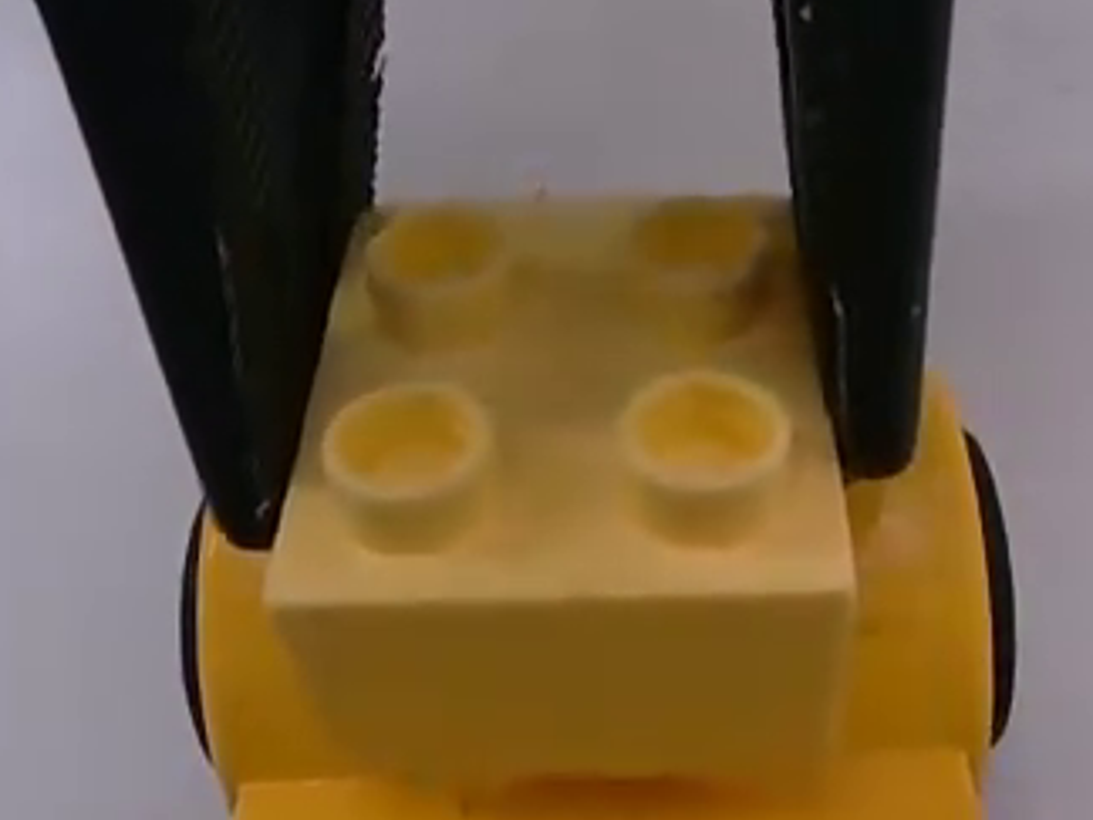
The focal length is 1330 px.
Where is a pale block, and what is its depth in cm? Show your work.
Pixel: (565, 430)
Edges: (548, 200), (567, 776)
Apparent size = sqrt((567 - 548)^2 + (776 - 200)^2) = 576 px
Physical size ≈ 3.9 cm
Distance = focal length * physical size / apparent size = 1330 * 3.9 / 576 = 9.0 cm
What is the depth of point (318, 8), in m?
0.098
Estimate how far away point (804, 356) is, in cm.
8.4
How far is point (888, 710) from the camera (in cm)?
9.5
